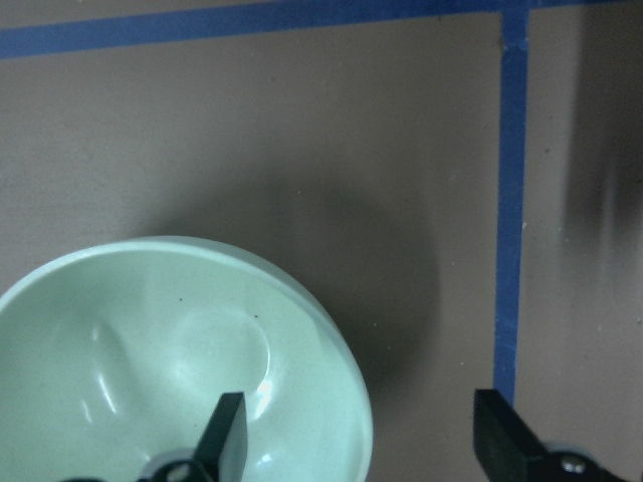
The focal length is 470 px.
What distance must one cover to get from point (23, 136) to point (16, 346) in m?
0.082

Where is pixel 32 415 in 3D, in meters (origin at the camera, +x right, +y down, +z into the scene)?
(-0.109, 0.065, 0.174)

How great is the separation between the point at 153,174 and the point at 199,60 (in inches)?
1.88

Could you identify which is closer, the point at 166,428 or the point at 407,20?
the point at 407,20

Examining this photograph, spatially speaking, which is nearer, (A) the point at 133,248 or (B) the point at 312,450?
(A) the point at 133,248

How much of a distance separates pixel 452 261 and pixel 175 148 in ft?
0.398

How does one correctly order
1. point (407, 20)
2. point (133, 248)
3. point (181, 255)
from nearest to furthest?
1. point (133, 248)
2. point (407, 20)
3. point (181, 255)

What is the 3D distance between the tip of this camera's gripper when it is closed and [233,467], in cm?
4.8

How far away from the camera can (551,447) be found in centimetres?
21.8

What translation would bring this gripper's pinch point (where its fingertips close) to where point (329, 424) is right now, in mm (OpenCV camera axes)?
(-10, 12, 18)

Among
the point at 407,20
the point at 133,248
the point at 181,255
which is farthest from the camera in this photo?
the point at 181,255

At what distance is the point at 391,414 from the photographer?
21.6 cm

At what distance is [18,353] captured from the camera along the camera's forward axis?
164mm

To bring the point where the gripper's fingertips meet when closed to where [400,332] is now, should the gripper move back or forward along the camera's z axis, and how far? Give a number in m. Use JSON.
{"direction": "forward", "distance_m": 0.044}

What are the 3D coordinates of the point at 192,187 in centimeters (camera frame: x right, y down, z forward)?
(-5.3, -2.2, 18.8)

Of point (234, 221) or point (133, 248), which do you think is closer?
point (133, 248)

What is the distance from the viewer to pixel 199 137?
7.18 inches

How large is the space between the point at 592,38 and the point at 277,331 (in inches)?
6.49

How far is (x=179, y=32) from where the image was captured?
0.172m

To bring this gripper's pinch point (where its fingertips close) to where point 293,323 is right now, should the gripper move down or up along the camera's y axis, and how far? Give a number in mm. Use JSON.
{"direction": "up", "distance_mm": 24}

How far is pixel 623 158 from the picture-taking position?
18.2 cm

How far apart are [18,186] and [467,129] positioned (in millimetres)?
181

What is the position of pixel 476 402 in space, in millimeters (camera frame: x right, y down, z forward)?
(48, 50, 146)

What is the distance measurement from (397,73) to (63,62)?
12.6 cm

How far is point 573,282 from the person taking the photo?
0.196 meters

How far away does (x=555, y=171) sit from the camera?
0.602 feet

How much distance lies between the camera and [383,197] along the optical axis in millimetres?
188
